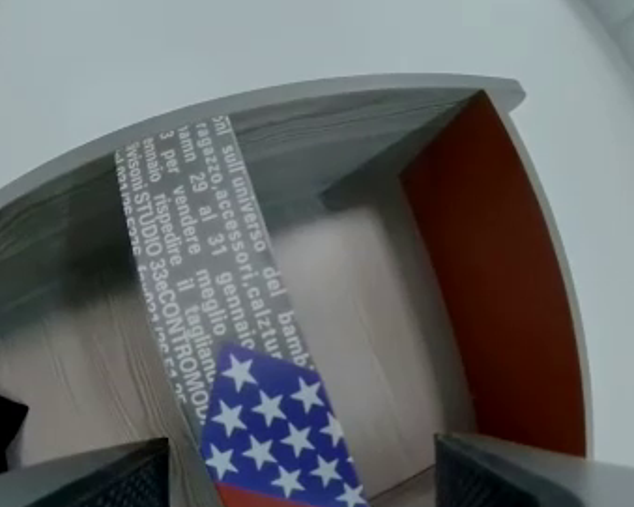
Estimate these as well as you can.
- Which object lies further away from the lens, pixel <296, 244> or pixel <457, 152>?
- Pixel <296, 244>.
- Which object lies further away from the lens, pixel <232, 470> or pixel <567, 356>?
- Pixel <567, 356>.
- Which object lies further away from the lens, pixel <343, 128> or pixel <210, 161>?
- Pixel <343, 128>.
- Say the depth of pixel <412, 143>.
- 22.0 cm.
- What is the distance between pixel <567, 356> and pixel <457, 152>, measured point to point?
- 16.8 cm.
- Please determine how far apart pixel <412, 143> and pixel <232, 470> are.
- 23.9 cm.
